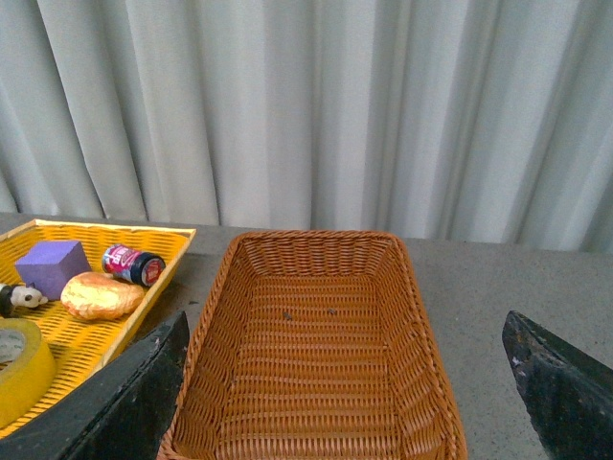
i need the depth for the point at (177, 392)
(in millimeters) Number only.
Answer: 94
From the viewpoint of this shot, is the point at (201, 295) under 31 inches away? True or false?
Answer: True
